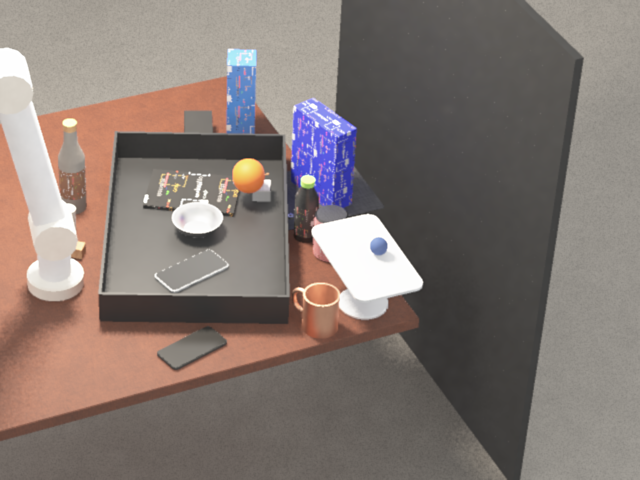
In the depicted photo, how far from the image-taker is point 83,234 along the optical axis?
4200mm

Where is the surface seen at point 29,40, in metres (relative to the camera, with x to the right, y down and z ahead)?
(-0.926, -0.636, 5.982)

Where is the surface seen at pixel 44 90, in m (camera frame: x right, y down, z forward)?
(-0.846, -0.459, 5.759)

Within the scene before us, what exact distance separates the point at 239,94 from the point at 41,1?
6.370 ft

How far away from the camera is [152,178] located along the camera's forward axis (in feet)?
14.293

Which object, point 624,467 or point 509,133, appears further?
point 624,467

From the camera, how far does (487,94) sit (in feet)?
13.597

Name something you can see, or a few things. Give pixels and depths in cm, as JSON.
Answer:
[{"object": "bottle", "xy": [72, 168], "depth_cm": 417.9}, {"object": "bowl", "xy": [197, 219], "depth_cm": 424.7}]

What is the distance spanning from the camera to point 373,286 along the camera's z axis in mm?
3888

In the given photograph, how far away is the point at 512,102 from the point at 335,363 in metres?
1.057

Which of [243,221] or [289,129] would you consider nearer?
[243,221]

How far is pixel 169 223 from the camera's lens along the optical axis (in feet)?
13.911

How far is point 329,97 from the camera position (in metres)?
5.795

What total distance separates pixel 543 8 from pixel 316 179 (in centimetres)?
221.0

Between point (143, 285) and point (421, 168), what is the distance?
0.844m

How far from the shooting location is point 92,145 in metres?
4.474

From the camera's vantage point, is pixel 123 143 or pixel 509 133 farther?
pixel 123 143

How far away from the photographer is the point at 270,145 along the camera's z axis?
14.514ft
